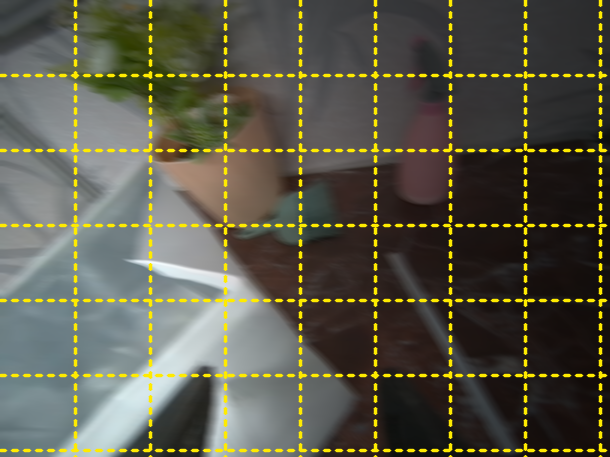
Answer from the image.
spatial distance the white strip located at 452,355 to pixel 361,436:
13.4 centimetres
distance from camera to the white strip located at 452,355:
30.3 centimetres
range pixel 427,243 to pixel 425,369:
16.5 centimetres
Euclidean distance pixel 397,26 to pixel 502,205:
29.3 centimetres
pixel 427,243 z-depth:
39.2 centimetres
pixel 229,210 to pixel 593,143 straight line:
58.9 centimetres
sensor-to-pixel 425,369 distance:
30.2 centimetres
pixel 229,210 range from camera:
46.0 centimetres
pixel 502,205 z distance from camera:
39.4 centimetres
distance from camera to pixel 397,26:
38.6 centimetres
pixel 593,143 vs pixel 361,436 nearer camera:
pixel 361,436
